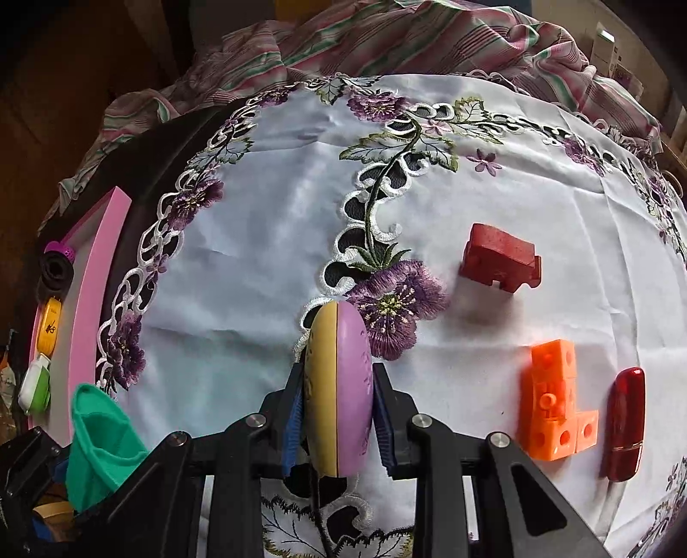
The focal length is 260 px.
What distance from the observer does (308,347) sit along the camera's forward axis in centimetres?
10.2

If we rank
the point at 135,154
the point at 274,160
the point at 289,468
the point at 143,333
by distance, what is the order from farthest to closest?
the point at 135,154 → the point at 274,160 → the point at 143,333 → the point at 289,468

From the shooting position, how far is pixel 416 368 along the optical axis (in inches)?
4.89

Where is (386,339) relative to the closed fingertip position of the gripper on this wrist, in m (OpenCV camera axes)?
(0.024, -0.017, 0.002)

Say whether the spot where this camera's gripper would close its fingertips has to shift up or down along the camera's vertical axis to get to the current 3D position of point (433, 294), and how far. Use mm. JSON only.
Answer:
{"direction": "up", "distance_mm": 40}

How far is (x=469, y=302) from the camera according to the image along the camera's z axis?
13.2 centimetres

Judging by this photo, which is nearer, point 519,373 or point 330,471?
point 330,471

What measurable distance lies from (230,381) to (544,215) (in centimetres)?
23.8

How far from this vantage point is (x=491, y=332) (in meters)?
0.124

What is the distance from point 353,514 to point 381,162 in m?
0.226

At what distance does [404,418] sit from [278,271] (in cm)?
11.1

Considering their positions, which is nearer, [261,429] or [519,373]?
[261,429]

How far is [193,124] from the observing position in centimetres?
29.1

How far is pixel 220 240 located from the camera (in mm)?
173

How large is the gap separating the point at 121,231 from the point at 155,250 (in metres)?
0.094

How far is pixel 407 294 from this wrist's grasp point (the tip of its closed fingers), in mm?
55

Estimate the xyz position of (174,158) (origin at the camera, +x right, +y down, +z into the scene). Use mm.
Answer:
(-207, -180, 252)

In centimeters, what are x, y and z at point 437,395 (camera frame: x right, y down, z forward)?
(4.9, 4.7, 11.7)

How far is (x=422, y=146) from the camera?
181mm

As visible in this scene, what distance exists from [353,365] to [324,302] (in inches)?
2.23

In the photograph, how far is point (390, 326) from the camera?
0.133m

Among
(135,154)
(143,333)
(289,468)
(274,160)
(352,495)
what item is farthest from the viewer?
(135,154)

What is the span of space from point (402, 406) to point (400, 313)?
0.058 m

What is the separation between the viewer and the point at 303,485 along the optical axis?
0.107 m

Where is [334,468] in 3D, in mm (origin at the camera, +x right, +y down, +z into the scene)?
(-1, 64, 86)

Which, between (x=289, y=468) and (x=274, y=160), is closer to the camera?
(x=289, y=468)

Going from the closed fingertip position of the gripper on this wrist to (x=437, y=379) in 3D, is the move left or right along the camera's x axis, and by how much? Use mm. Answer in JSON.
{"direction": "right", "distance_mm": 49}
